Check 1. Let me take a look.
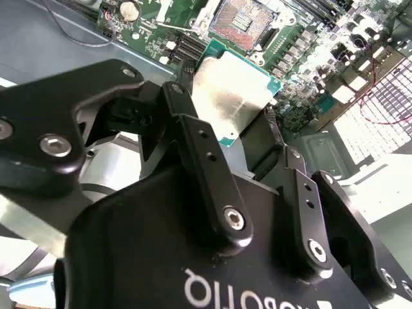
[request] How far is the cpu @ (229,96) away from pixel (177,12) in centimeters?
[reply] about 18.6 centimetres
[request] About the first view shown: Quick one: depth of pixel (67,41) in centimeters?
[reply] about 25.9 centimetres
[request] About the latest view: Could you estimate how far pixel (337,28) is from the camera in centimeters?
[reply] about 26.6 centimetres
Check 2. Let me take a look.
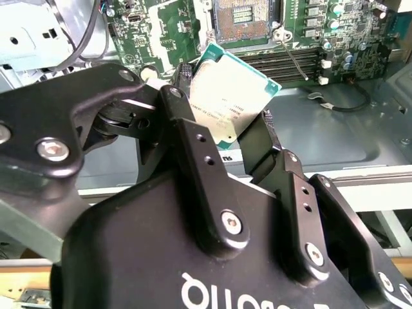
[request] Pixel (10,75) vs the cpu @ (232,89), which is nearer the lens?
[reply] the cpu @ (232,89)
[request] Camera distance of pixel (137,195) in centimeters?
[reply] about 6.8 centimetres
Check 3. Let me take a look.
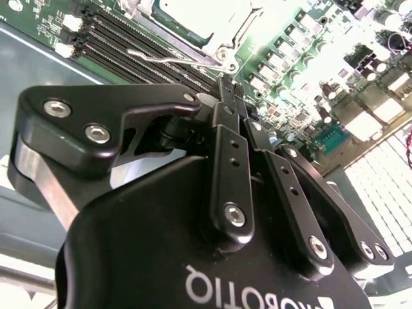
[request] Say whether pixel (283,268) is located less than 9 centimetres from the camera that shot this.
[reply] yes
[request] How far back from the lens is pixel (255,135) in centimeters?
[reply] about 12.8 centimetres
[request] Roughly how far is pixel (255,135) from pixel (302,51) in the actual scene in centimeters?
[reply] about 9.6 centimetres
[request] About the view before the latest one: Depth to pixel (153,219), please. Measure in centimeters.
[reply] about 6.5 centimetres
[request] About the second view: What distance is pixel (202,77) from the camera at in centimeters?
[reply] about 13.7 centimetres
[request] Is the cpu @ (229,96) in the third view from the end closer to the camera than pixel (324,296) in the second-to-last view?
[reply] no
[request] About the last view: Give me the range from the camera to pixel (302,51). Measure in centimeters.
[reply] about 18.3 centimetres
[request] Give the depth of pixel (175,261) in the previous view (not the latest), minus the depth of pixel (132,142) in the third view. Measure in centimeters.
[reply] -4.2 centimetres
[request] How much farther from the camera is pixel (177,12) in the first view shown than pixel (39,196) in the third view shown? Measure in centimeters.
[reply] 19.5 centimetres
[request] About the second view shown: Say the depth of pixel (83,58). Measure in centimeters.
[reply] about 30.4 centimetres
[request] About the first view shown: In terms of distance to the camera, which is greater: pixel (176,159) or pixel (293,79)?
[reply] pixel (293,79)
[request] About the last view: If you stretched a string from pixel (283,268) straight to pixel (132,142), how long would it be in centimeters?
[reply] about 7.0 centimetres
